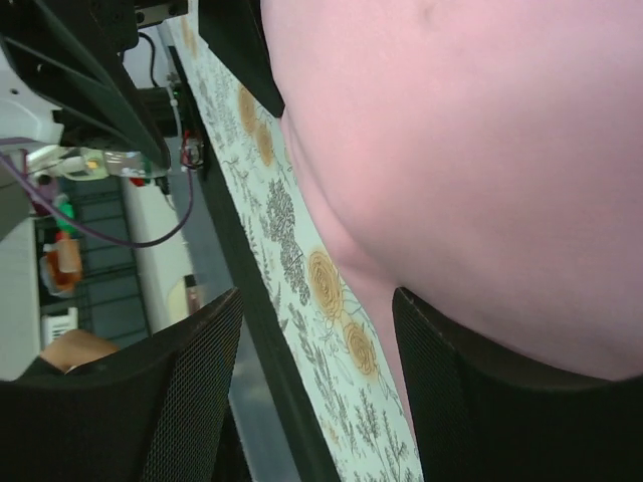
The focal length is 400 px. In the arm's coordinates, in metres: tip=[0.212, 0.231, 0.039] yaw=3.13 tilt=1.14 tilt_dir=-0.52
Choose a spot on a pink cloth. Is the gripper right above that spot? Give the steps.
Pink cloth: at (463, 135)
Going straight down, the gripper lands at: (360, 284)
Gap right in the image: about 0.049 m
Gap up in the image: about 0.065 m
Image right, in the arm's axes = (cos(yaw), sin(yaw)) = (cos(3.13), sin(3.13)) = (-1.000, 0.012)
Image up, in the arm's axes = (-sin(yaw), cos(yaw)) = (-0.012, -1.000)
Move = gap right * image right + gap up * image up = 0.049 * (-1.000, 0.012) + 0.065 * (-0.012, -1.000) = (-0.050, -0.064) m
Target = tip + move = (0.212, 0.231) + (-0.050, -0.064) = (0.162, 0.167) m
Length of the move = sqrt((-0.050)^2 + (-0.064)^2) = 0.081 m
Lined up (within 0.02 m)? 0.081 >= 0.02, so no
